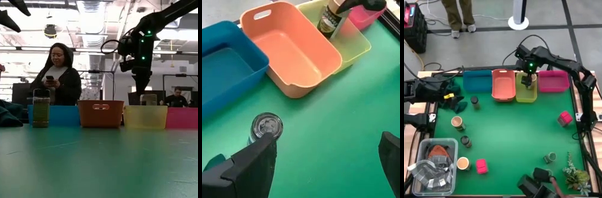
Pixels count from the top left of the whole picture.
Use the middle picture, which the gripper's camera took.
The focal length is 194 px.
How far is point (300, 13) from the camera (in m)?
0.439
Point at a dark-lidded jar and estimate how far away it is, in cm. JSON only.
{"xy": [265, 126], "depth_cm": 27.6}
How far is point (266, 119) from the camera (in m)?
0.281
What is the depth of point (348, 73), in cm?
53.1
